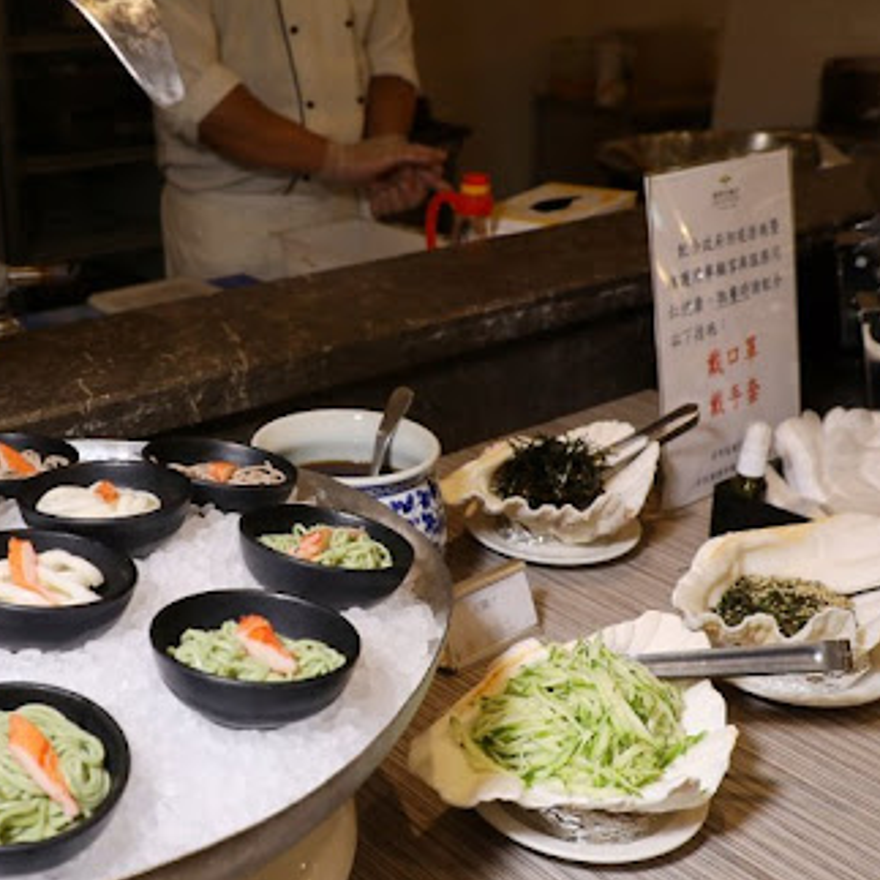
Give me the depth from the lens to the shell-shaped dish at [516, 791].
97.2cm
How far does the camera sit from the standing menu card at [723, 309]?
141.7cm
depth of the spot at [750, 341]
145.2cm
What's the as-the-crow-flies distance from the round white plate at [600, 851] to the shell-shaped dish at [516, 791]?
7.0cm
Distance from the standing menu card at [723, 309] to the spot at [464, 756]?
59.9cm
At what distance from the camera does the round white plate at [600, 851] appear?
98.3cm
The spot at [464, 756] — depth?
101.0cm
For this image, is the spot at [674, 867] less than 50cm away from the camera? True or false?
false
